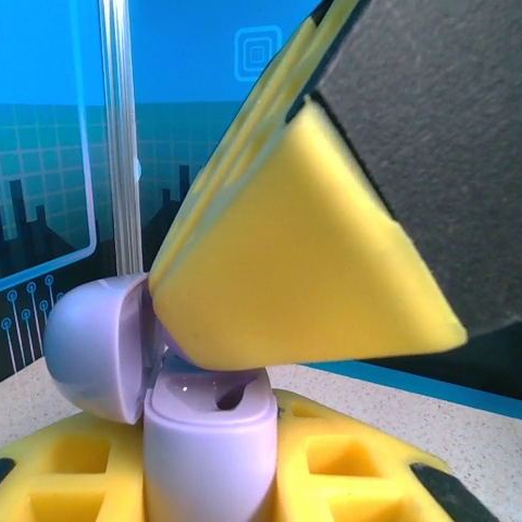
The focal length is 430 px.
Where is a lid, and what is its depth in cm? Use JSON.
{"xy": [103, 343], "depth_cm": 5.7}
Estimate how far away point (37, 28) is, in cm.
61.6
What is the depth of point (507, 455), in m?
0.495
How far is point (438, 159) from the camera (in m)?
0.045
